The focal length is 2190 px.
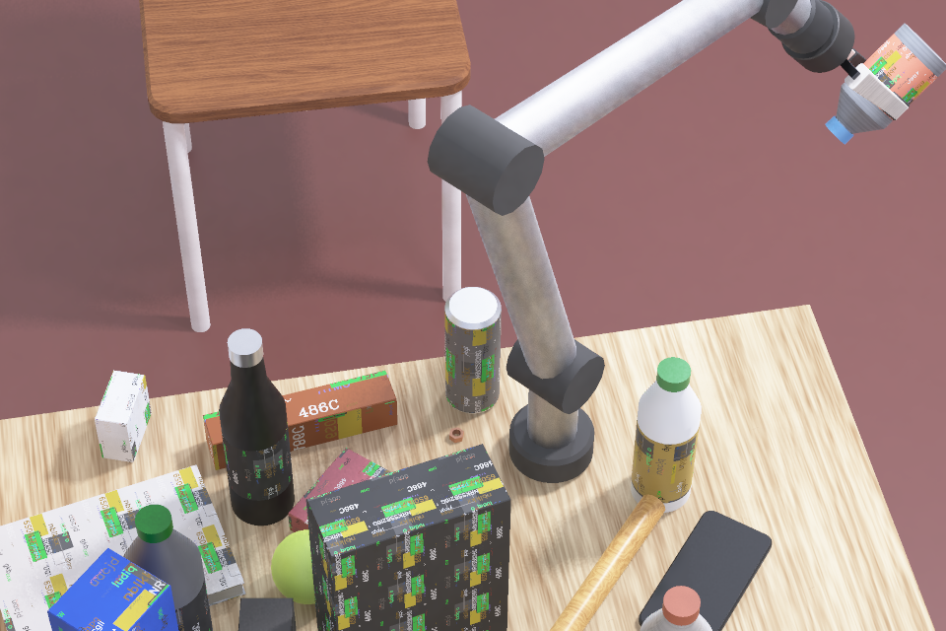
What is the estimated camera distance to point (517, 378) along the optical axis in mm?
2007

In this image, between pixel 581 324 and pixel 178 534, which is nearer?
pixel 178 534

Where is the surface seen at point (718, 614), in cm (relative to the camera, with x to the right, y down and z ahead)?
(22.2, 27.0, 197.6)

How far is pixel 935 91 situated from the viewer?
3.619 metres

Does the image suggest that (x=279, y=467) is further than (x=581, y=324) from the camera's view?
No

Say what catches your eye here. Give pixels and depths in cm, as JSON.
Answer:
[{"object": "bottle", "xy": [666, 437], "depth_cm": 197.3}]

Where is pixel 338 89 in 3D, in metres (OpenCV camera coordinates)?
(-0.181, -0.304, 2.948)

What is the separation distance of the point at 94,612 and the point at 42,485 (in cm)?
35.9

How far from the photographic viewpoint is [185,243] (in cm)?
312.2

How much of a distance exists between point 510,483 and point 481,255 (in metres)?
1.317

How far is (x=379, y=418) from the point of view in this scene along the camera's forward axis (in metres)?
2.110

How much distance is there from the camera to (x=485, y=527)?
71.87 inches

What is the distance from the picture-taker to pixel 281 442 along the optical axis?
1.973 m

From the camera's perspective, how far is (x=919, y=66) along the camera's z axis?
2.255 metres

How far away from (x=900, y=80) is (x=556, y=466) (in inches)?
22.27

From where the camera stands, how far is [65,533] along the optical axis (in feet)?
6.621

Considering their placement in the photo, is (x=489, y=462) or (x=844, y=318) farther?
(x=844, y=318)

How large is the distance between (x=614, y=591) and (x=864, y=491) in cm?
26.7
